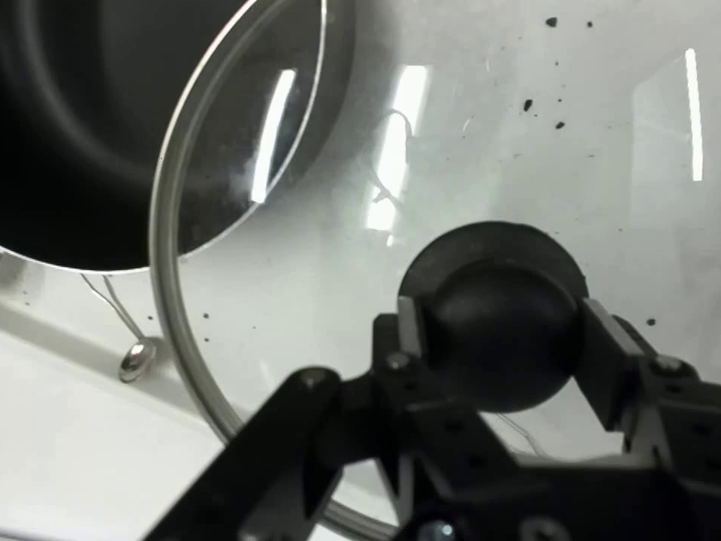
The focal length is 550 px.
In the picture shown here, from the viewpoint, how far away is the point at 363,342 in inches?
15.60

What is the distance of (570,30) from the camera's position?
30.7 cm

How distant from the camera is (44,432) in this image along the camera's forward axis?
1.594ft

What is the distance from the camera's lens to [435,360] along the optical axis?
157 mm

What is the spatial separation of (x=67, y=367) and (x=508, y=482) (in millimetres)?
452

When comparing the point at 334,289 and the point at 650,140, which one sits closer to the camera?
the point at 650,140

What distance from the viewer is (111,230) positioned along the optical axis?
13.45 inches

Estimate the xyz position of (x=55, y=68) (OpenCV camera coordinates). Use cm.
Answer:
(-19.9, -13.2, 37.4)

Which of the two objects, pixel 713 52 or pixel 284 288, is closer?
pixel 713 52

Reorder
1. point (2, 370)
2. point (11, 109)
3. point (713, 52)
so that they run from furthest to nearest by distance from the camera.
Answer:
1. point (2, 370)
2. point (11, 109)
3. point (713, 52)

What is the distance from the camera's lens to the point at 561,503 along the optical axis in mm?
76

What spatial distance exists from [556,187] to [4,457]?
514 millimetres

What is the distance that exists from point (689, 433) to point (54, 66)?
413 millimetres

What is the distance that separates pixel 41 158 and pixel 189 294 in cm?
12.8

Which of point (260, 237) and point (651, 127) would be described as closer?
point (651, 127)

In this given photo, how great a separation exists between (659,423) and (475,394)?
0.062 m

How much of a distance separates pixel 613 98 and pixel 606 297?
0.404ft

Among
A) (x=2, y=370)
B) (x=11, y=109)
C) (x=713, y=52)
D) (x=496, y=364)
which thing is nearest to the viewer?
(x=496, y=364)

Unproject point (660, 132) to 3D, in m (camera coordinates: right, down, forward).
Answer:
(0.175, -0.081, 0.313)

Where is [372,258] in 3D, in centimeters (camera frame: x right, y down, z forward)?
(0.8, -0.8, 37.5)

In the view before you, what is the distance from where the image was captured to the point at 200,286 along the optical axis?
1.346 feet

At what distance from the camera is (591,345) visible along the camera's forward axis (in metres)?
0.151

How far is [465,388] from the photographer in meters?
0.156
